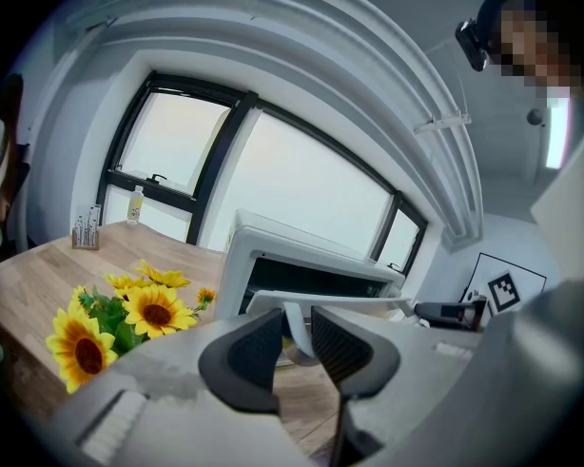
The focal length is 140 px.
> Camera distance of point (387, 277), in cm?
27
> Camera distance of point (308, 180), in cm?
110
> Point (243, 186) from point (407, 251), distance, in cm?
215
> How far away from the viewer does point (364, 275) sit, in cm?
24
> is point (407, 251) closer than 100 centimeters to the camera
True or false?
False.
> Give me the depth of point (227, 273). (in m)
0.15
